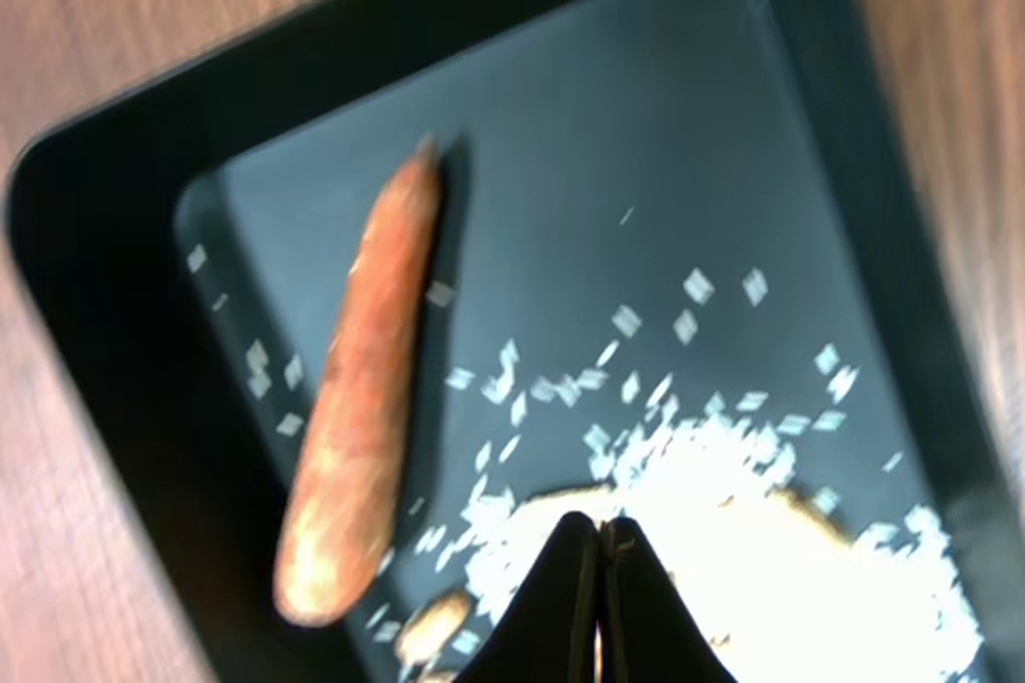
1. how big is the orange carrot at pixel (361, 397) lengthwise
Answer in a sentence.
It comes to about 0.132 meters.
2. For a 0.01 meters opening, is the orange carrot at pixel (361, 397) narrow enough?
no
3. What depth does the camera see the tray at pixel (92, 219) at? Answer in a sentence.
It's 0.167 meters away.
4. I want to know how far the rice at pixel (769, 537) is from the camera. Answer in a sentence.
That's 0.180 meters.
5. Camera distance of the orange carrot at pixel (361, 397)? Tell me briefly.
Roughly 0.178 meters.
